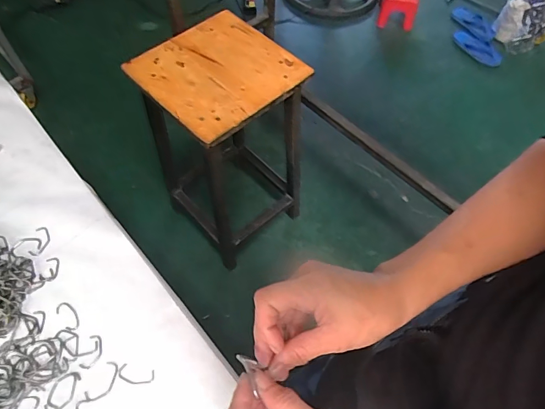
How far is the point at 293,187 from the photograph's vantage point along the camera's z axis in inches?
50.23

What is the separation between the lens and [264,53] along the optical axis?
0.909 meters

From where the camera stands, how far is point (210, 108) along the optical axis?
0.818 meters

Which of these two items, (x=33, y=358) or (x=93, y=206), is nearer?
(x=33, y=358)

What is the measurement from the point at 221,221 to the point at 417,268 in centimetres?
111.3

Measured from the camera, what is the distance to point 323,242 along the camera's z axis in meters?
1.399

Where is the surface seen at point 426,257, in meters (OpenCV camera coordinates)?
(0.118, 0.040, 0.309)

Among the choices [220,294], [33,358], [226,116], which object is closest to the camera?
[33,358]

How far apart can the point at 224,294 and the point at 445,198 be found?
0.709 m

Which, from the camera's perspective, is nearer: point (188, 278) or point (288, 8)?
point (188, 278)

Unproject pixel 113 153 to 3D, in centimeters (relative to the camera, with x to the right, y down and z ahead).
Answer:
(-59.9, -19.0, 153.3)

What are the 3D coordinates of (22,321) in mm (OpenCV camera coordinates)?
(-264, 124, 433)

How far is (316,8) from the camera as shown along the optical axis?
202.3 centimetres

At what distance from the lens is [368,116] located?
5.794ft

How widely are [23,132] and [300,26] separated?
1.639 meters

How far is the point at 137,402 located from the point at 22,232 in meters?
0.246

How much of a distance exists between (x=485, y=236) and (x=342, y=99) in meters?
1.560

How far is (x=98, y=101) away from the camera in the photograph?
1610mm

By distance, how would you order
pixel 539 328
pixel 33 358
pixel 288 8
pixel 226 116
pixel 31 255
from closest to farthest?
pixel 539 328, pixel 33 358, pixel 31 255, pixel 226 116, pixel 288 8

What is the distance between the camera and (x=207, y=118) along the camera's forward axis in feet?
2.641

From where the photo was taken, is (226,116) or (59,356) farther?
(226,116)

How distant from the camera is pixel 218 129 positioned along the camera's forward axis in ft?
2.594

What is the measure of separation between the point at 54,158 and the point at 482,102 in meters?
1.823
